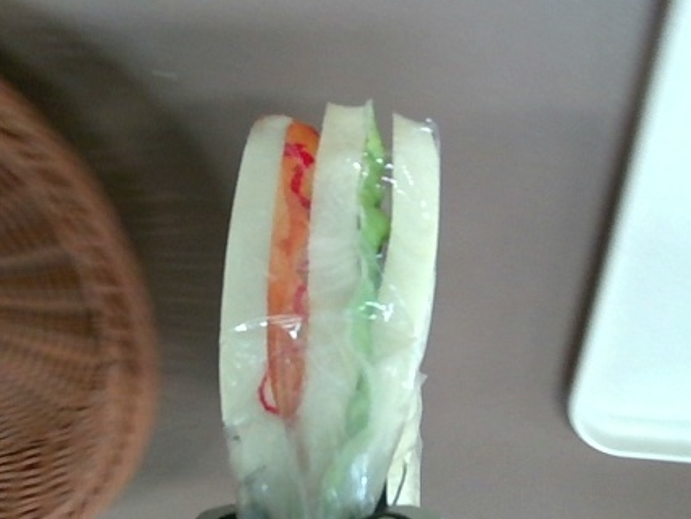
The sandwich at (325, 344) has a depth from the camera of 0.13 m.
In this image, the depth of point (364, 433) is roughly 0.13 m.
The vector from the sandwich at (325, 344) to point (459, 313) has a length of 0.19 m.
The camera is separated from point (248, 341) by 0.14 m.
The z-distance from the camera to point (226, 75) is 0.28 m.
